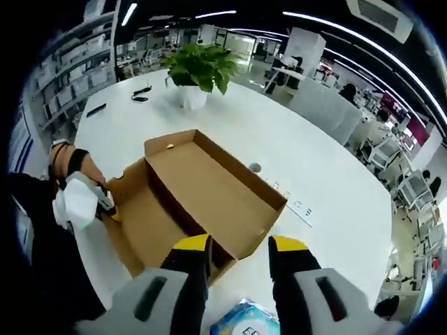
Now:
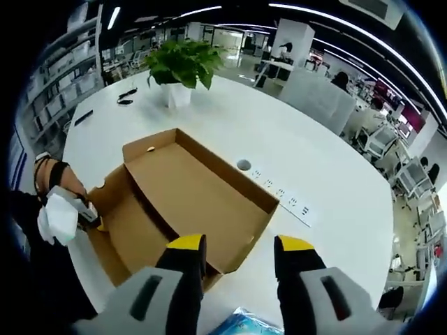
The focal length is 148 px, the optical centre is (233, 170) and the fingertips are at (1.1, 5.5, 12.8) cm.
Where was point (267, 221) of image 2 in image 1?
[276, 217]
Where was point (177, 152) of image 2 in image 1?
[194, 151]
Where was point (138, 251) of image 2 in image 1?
[153, 242]
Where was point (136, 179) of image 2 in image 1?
[157, 173]
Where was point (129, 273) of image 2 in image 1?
[142, 263]
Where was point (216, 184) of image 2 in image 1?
[231, 182]
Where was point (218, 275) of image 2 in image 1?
[232, 261]
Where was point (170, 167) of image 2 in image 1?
[189, 163]
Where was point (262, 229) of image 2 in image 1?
[272, 223]
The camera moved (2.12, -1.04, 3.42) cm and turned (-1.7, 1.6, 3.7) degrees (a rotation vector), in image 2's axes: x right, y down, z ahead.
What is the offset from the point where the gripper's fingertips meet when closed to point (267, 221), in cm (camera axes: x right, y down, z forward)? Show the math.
Match in image 1: (276, 217)
Lens distortion: small
Without the rotation = (276, 217) rotated by (1.7, -1.6, -3.7) degrees = (274, 209)
Disparity in y = 209 - 221 = -12 px
Pixels from centre = 209 - 170 = 39 px
Depth = (focal length * move down - pixels from centre * move ahead) / disparity = (148 * (-1.04) - 39 * 3.42) / (-12) = (-153.92 - 133.38) / (-12) = -287.3 / (-12) = 23.9 cm
Right of the camera ~ 5.8 cm
Down from the camera ~ 8.8 cm
From the fingertips = (right, down, depth) - fingertips = (5.8, 8.8, 23.9) - (1.1, 5.5, 12.8) = (4.7, 3.3, 11.1) cm
Between the fingers? no
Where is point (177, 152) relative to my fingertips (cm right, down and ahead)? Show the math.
Match in image 1: (194, 151)
Lens distortion: too large to triangulate
Depth by eye ~ 32.6 cm
Right of the camera ~ -13.3 cm
Down from the camera ~ -4.2 cm
From the fingertips = (right, down, depth) - fingertips = (-13.3, -4.2, 32.6) - (1.1, 5.5, 12.8) = (-14.4, -9.7, 19.8) cm
Between the fingers? no
